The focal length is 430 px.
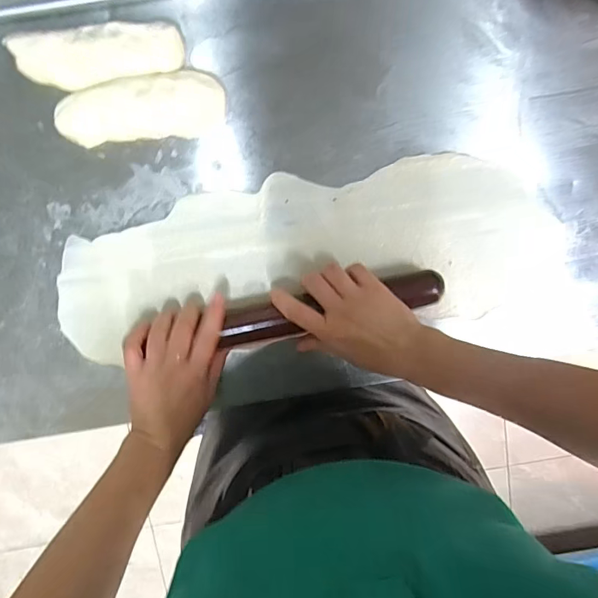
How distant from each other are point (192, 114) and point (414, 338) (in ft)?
0.984

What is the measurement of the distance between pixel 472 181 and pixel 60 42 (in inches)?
16.56

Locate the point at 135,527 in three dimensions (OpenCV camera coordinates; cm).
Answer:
(-14.0, 19.6, 36.3)

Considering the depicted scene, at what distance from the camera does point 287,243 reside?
457 mm

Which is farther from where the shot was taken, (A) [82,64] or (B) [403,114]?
(B) [403,114]

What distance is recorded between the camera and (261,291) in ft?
1.508

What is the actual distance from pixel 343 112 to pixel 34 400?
451mm

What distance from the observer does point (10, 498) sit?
1.379 metres

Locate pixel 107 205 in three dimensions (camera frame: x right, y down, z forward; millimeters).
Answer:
(-196, -95, 440)

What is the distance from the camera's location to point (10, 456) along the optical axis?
134.7cm

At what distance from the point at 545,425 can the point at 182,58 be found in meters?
0.458

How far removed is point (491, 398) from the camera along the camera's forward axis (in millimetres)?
355

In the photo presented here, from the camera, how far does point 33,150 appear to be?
1.408 feet

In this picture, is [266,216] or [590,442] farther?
[266,216]

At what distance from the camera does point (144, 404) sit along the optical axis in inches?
15.99

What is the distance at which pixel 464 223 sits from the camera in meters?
0.470

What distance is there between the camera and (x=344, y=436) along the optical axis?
406 millimetres

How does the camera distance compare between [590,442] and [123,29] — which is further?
[123,29]

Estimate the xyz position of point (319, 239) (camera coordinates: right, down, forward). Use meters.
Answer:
(0.021, -0.062, 0.458)

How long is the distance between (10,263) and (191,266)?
0.615 feet

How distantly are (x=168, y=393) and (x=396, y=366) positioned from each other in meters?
0.214

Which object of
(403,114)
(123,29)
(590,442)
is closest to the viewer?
(590,442)

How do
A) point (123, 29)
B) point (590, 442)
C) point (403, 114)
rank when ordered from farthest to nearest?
point (403, 114) > point (123, 29) > point (590, 442)
